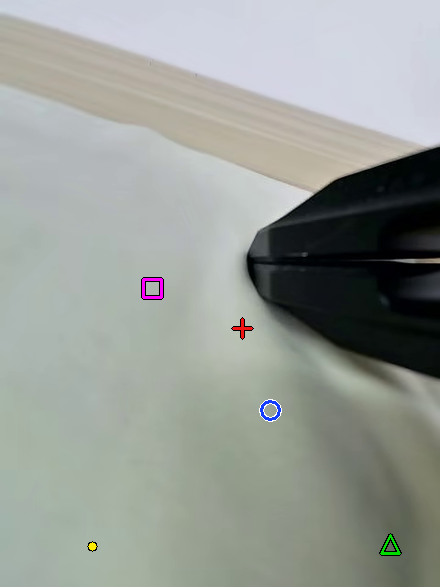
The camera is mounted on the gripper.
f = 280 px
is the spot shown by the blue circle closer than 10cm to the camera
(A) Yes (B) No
(A) Yes
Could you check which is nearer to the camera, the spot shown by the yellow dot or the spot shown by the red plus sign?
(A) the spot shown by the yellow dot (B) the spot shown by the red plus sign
(A) the spot shown by the yellow dot
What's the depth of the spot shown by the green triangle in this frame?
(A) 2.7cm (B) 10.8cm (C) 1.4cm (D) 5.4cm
(D) 5.4cm
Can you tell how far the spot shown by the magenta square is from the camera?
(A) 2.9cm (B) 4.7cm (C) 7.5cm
(C) 7.5cm
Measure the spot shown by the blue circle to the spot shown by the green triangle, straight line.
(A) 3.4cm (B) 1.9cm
(A) 3.4cm
